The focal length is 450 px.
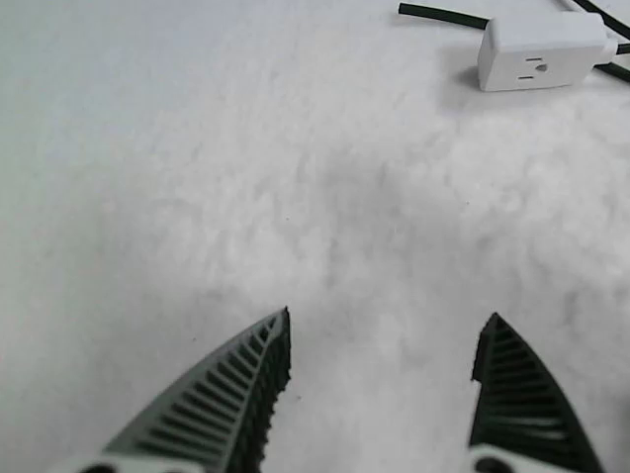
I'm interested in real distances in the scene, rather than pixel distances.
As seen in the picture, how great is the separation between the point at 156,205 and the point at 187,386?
107 millimetres

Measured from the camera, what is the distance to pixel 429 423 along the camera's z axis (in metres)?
0.150

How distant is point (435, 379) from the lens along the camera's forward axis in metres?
0.154

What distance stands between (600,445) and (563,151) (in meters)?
0.104

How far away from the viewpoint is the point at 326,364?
15.8 centimetres

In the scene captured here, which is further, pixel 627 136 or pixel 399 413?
pixel 627 136

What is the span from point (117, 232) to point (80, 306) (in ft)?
0.103

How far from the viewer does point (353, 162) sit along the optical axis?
0.182m

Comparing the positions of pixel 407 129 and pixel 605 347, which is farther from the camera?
pixel 407 129

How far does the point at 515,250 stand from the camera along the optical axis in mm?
166

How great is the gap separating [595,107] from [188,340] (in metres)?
0.182

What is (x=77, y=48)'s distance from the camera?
0.694 ft

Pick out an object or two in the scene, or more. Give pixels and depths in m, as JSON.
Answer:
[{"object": "white socket", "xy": [542, 51], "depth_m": 0.176}]

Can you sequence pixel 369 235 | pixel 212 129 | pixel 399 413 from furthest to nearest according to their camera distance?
pixel 212 129 → pixel 369 235 → pixel 399 413

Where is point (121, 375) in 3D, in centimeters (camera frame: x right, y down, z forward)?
(-6.9, 5.0, 16.1)

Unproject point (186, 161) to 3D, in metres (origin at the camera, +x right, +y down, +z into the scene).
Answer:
(-0.054, -0.031, 0.188)

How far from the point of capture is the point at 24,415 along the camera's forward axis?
159 millimetres

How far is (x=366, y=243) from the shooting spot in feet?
0.561
